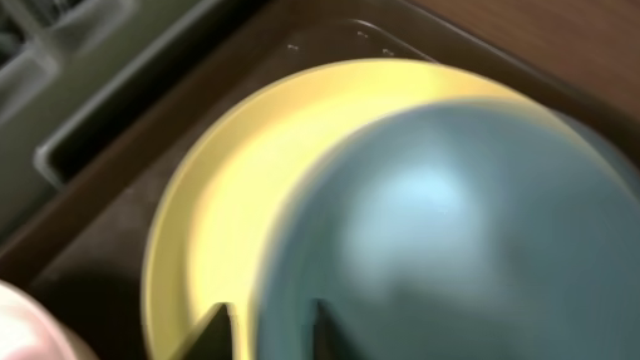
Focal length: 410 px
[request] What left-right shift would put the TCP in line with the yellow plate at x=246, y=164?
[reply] 8 mm left
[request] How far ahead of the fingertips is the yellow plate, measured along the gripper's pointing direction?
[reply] 103 mm
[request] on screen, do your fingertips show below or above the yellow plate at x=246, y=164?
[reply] below
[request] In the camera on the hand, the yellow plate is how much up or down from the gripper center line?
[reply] 3 mm up
